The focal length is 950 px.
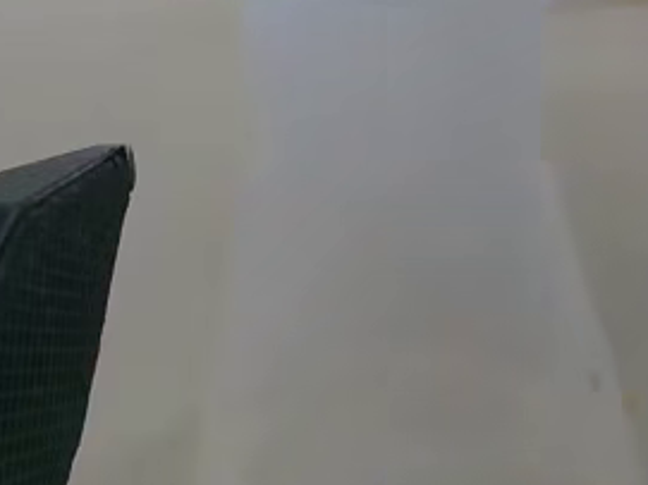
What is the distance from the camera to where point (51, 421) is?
0.264 ft

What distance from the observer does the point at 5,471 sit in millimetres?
73

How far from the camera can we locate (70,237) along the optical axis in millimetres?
87

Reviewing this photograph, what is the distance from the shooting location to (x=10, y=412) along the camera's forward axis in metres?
0.073
